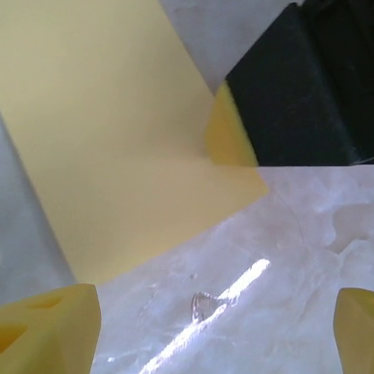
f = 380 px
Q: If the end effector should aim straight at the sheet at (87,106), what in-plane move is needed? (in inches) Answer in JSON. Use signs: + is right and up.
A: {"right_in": -2.5, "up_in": 0.7}
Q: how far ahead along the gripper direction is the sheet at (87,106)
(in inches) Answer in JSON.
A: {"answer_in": 4.4}
